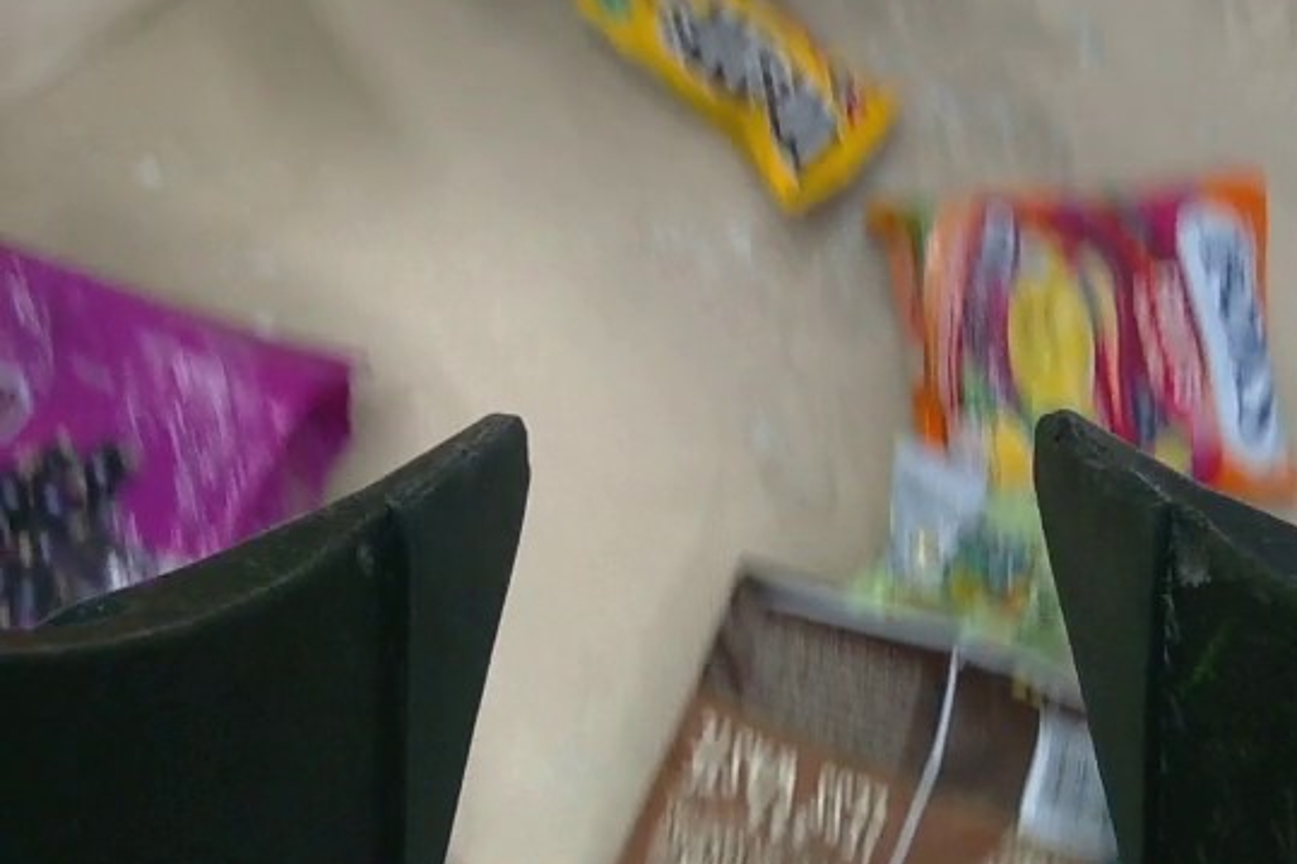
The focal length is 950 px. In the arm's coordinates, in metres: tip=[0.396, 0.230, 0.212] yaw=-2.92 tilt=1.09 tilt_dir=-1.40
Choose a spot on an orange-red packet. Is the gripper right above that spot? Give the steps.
Orange-red packet: at (1110, 306)
Going straight down, the gripper lands at: (723, 479)
Error right in the picture ≈ 0.135 m
Error up in the picture ≈ 0.060 m
Picture right, in the arm's axes = (cos(yaw), sin(yaw)) = (cos(-2.92), sin(-2.92)) = (-0.976, -0.220)
Picture up, in the arm's axes = (-sin(yaw), cos(yaw)) = (0.220, -0.976)
Move = error right × picture right + error up × picture up = 0.135 × (-0.976, -0.220) + 0.060 × (0.220, -0.976) = (-0.119, -0.088) m
Goal = tip + move = (0.396, 0.230) + (-0.119, -0.088) = (0.277, 0.142) m
Length of the move = √((-0.119)² + (-0.088)²) = 0.148 m
Lined up (within 0.02 m)? 0.148 ≥ 0.02, so no
